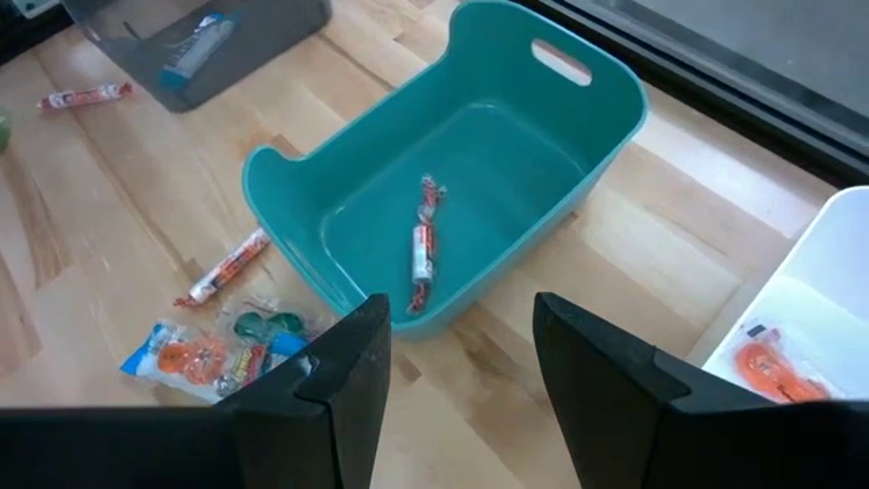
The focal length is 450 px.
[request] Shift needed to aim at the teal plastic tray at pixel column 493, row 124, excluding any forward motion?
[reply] Approximately 3.4 cm to the right and 2.1 cm up.
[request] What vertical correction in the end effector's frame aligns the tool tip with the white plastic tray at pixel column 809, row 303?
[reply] The TCP, moving up or down in the end effector's frame to center on the white plastic tray at pixel column 809, row 303, needs to go 6.5 cm down.
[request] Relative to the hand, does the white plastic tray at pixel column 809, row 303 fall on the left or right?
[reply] Easy: right.
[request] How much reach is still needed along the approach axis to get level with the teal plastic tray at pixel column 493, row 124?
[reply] Around 24.3 cm to go.
